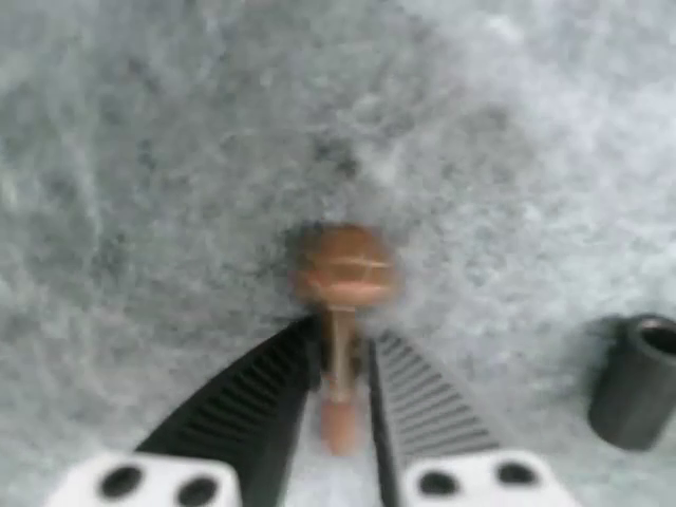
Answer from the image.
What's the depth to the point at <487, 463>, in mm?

74 mm, roughly.

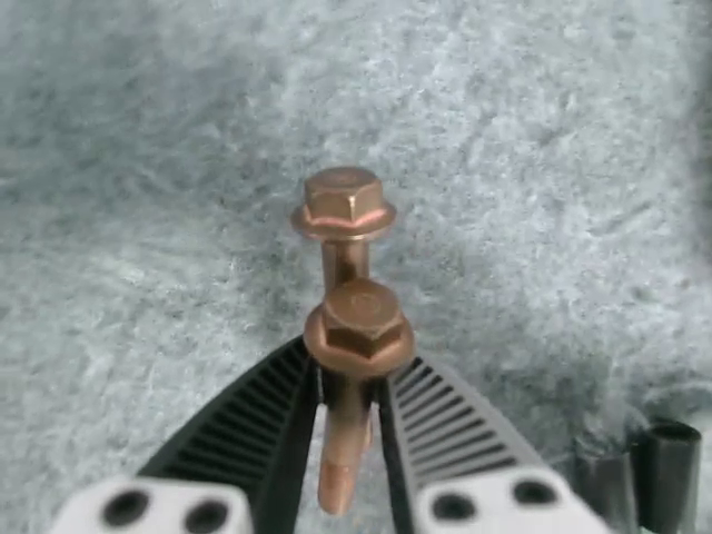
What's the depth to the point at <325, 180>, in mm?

103 mm, roughly.

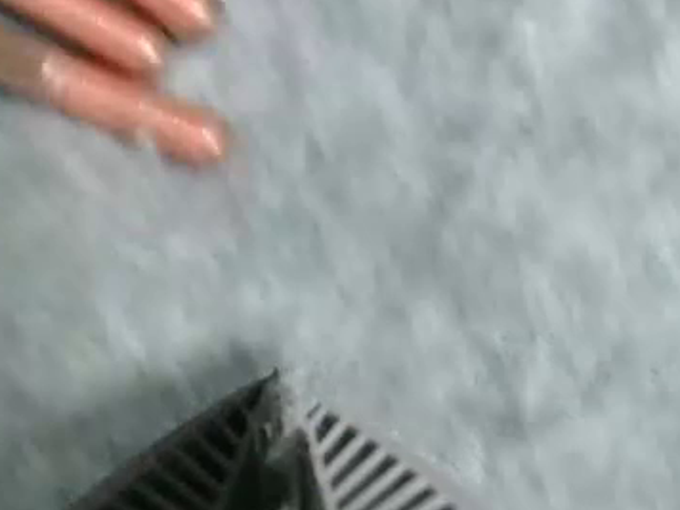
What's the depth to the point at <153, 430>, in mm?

136 mm, roughly.

